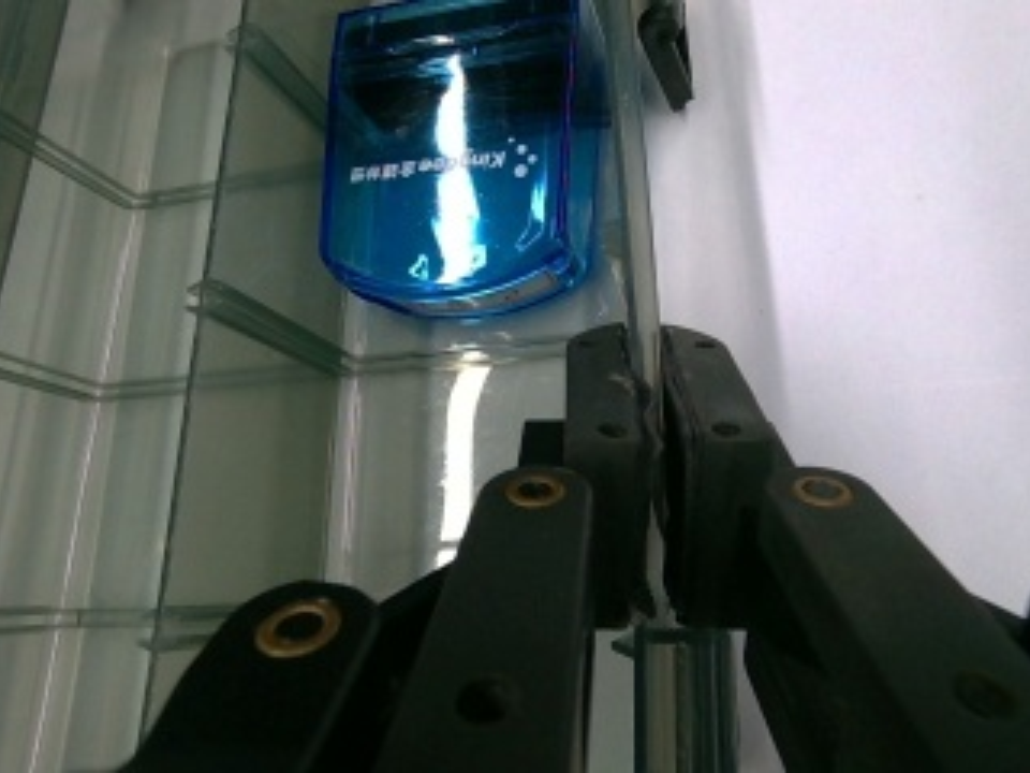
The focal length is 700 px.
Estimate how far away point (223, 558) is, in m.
0.097
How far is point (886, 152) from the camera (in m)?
0.126
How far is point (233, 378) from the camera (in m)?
0.111
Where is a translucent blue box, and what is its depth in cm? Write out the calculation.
Location: (468, 120)
Endpoints: (326, 157), (600, 157)
Span in pixels = 600 - 326 = 274 px
Real span ~ 5.1 cm
Distance from the camera = focal length * real span / span in pixels = 700 * 5.1 / 274 = 13.0 cm
